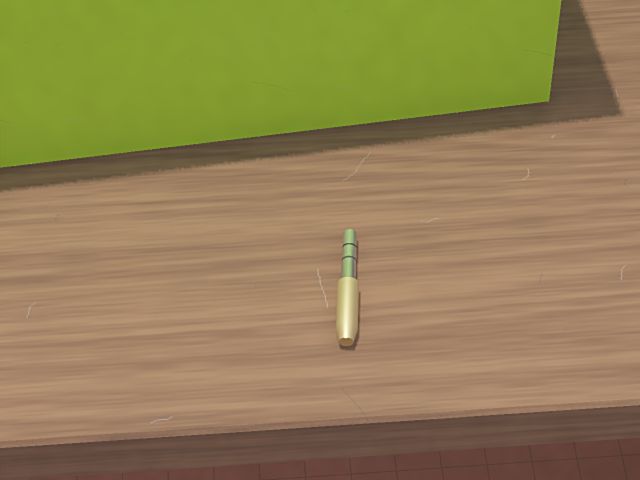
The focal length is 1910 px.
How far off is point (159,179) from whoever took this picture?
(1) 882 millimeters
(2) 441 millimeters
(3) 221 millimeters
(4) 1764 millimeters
1
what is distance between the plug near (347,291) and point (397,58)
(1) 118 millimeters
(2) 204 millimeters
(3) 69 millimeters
1
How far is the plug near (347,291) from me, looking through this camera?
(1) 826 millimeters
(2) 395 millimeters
1
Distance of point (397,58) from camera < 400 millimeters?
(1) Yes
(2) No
2
